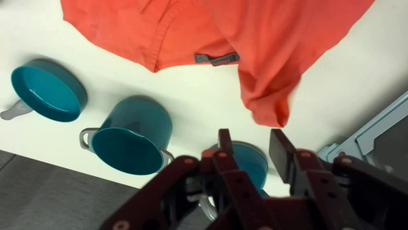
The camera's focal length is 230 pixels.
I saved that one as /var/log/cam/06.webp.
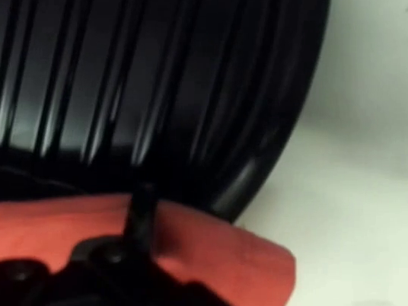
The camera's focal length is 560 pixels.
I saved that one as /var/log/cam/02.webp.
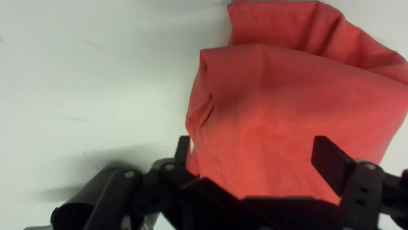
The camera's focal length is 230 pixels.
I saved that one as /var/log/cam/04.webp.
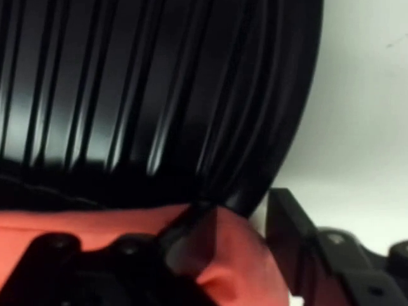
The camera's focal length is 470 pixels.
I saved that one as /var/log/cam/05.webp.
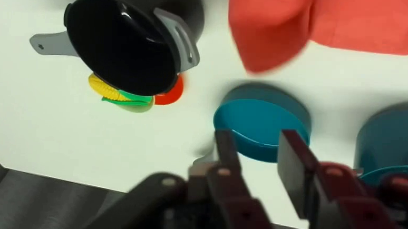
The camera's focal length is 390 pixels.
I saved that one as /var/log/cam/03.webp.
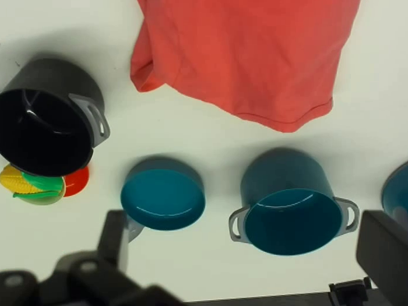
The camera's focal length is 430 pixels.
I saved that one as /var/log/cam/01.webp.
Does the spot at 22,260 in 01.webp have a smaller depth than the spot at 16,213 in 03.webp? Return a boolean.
True
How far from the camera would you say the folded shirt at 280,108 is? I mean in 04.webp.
20.3 cm.
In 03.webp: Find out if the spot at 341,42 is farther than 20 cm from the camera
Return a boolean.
True
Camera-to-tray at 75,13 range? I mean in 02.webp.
18.3 cm.
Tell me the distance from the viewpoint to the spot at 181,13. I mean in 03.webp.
34.2 cm.
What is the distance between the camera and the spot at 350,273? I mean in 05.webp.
11.2 cm.
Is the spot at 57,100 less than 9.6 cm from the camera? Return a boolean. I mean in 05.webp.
False
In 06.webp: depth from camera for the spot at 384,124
29.2 cm.
